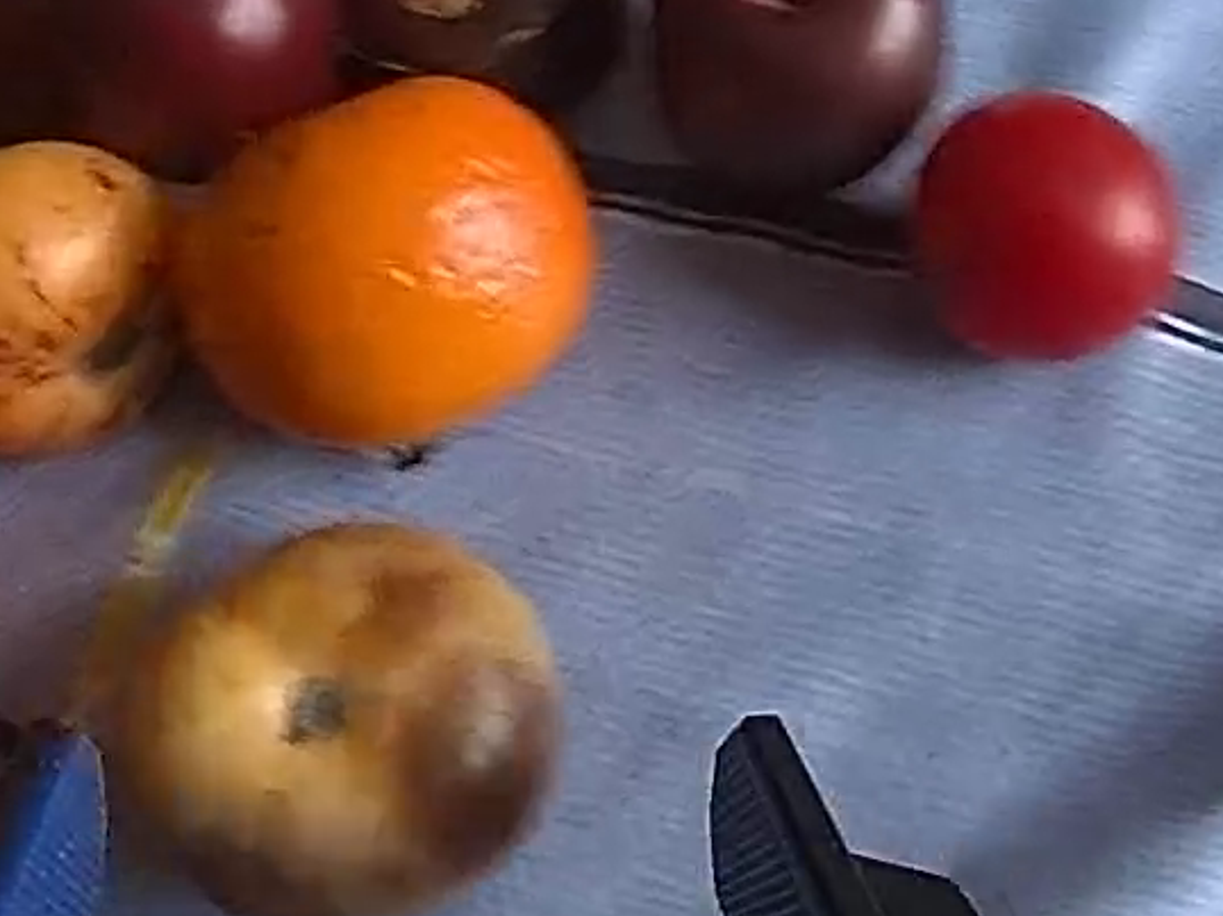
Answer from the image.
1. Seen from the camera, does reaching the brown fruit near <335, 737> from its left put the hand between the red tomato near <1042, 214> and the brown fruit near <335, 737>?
No.
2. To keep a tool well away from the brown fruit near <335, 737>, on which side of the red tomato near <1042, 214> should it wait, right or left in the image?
Right.
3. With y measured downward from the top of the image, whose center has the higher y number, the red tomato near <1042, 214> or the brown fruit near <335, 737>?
The brown fruit.
